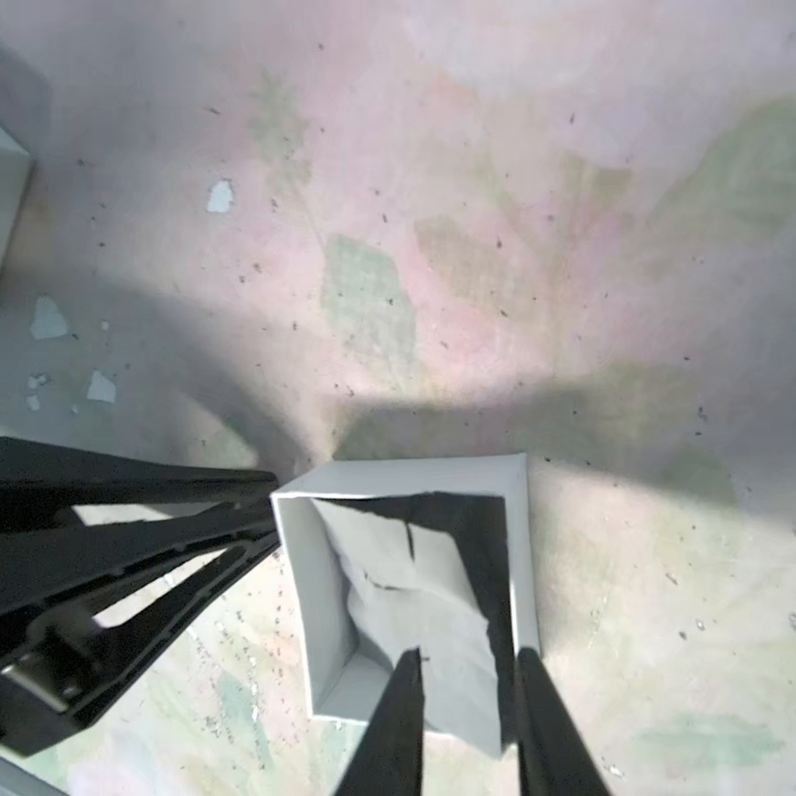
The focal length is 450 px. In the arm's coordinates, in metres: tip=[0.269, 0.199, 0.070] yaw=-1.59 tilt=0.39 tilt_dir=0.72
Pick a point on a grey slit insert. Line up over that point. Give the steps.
Grey slit insert: at (414, 587)
Spot straight below the gripper: (509, 540)
Gap right in the image ≈ -0.022 m
Gap up in the image ≈ -0.001 m
Image right, in the arm's axes = (cos(yaw), sin(yaw)) = (cos(-1.59), sin(-1.59)) = (-0.019, -1.000)
Image up, in the arm's axes = (-sin(yaw), cos(yaw)) = (1.000, -0.019)
Move = gap right × image right + gap up × image up = -0.022 × (-0.019, -1.000) + (-0.001) × (1.000, -0.019) = (-0.001, 0.022) m
Target = tip + move = (0.269, 0.199) + (-0.001, 0.022) = (0.268, 0.221) m
Length of the move = √((-0.001)² + 0.022²) = 0.022 m
Lined up to begin with (within 0.02 m)? 0.022 ≥ 0.02, so no
